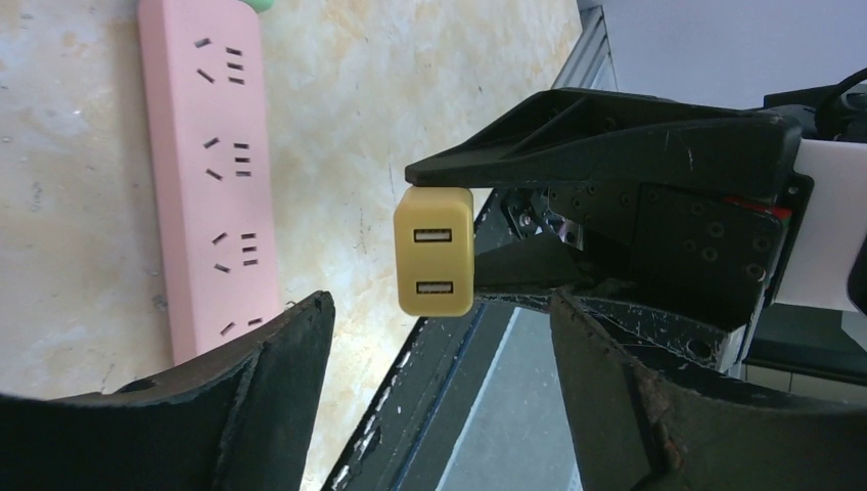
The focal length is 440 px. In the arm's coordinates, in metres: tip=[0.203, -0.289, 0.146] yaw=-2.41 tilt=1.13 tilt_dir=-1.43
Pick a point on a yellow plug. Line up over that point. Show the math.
Yellow plug: pixel (435, 255)
Going straight down, the gripper lands at: (270, 280)
Error right in the image: about -0.004 m
Error up in the image: about 0.017 m
Image right, in the arm's axes = (cos(yaw), sin(yaw)) = (cos(-2.41), sin(-2.41)) = (-0.744, -0.668)
Image up, in the arm's axes = (-sin(yaw), cos(yaw)) = (0.668, -0.744)
Move = error right * image right + error up * image up = -0.004 * (-0.744, -0.668) + 0.017 * (0.668, -0.744) = (0.014, -0.010) m
Target = tip + move = (0.203, -0.289) + (0.014, -0.010) = (0.217, -0.299) m
Length of the move = sqrt(0.014^2 + (-0.010)^2) = 0.017 m
Lined up already (within 0.02 m)? 0.017 < 0.02, so yes
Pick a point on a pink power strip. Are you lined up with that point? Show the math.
Pink power strip: pixel (199, 33)
Going straight down, the gripper lands at: (270, 280)
Error right in the image: about -0.036 m
Error up in the image: about 0.109 m
Image right, in the arm's axes = (cos(yaw), sin(yaw)) = (cos(-2.41), sin(-2.41)) = (-0.744, -0.668)
Image up, in the arm's axes = (-sin(yaw), cos(yaw)) = (0.668, -0.744)
Move = error right * image right + error up * image up = -0.036 * (-0.744, -0.668) + 0.109 * (0.668, -0.744) = (0.100, -0.057) m
Target = tip + move = (0.203, -0.289) + (0.100, -0.057) = (0.303, -0.346) m
Length of the move = sqrt(0.100^2 + (-0.057)^2) = 0.115 m
Lined up (within 0.02 m)? 0.115 >= 0.02, so no
